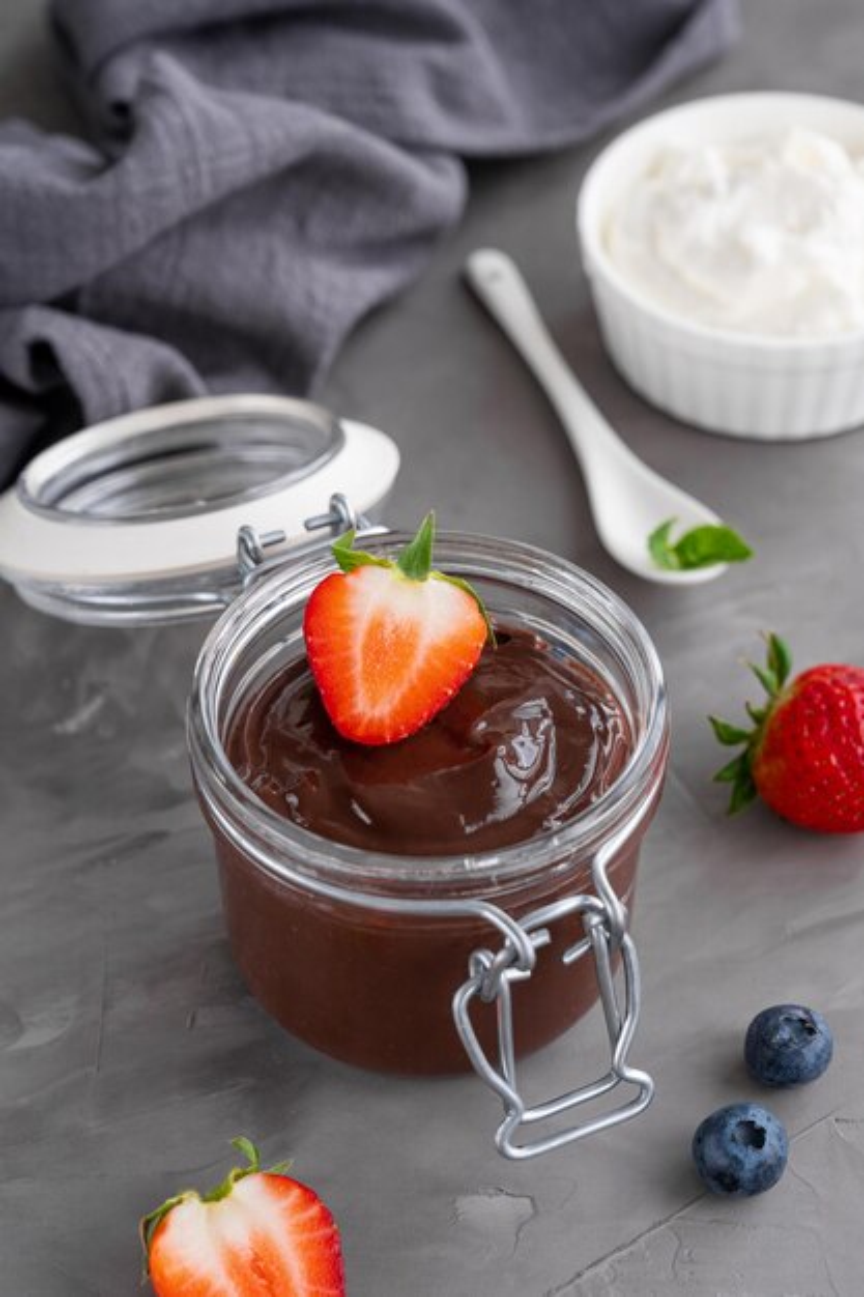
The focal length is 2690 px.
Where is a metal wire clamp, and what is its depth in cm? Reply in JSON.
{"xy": [616, 1016], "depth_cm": 42.9}
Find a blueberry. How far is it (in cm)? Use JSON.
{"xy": [740, 1150], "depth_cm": 44.7}
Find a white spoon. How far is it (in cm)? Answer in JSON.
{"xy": [593, 436], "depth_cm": 59.3}
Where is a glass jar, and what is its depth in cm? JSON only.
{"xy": [417, 910], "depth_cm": 42.4}
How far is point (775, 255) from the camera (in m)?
0.572
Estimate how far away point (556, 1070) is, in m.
0.473
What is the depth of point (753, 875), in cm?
50.4
